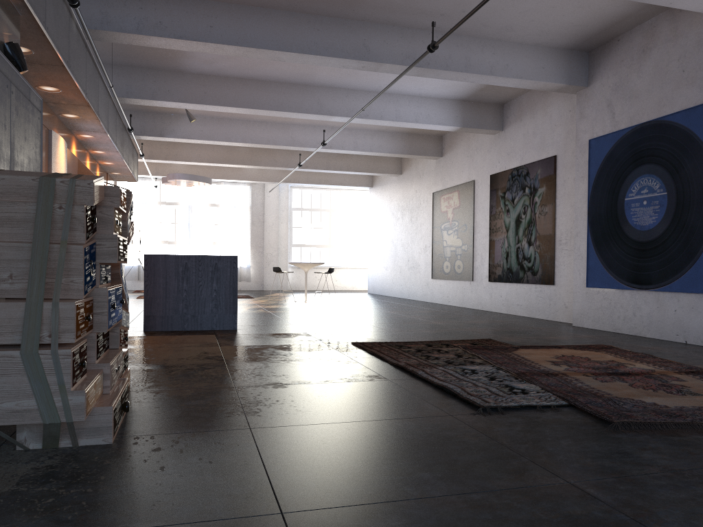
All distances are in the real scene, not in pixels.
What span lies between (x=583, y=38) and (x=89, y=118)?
261 inches

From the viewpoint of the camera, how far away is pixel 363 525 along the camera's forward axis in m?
1.93

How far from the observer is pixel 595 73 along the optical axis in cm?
859

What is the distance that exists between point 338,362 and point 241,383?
1175 millimetres

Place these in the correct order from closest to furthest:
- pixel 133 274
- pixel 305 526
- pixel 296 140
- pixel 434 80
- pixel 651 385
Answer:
pixel 305 526
pixel 651 385
pixel 434 80
pixel 296 140
pixel 133 274

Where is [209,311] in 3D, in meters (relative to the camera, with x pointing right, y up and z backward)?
(-2.15, -0.45, -7.80)

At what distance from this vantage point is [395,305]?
45.0 feet

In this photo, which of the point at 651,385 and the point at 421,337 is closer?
the point at 651,385

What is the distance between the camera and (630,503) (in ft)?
7.01

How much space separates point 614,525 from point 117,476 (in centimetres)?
181

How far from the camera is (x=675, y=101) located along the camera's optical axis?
7.17 m

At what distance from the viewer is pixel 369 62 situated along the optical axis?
25.7 feet

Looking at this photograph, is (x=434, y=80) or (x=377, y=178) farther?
(x=377, y=178)

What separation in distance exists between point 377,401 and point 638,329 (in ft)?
17.1

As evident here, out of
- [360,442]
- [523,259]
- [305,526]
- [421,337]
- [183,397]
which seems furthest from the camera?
[523,259]

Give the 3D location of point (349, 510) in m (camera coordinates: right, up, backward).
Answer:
(-0.09, -0.79, -2.05)

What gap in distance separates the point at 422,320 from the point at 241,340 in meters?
3.74

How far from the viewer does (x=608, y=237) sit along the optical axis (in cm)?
828

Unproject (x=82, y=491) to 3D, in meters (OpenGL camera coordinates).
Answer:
(-1.06, -0.77, -2.19)

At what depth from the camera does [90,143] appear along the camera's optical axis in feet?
31.2

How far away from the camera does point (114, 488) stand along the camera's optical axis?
222cm

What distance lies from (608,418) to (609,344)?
3833 mm
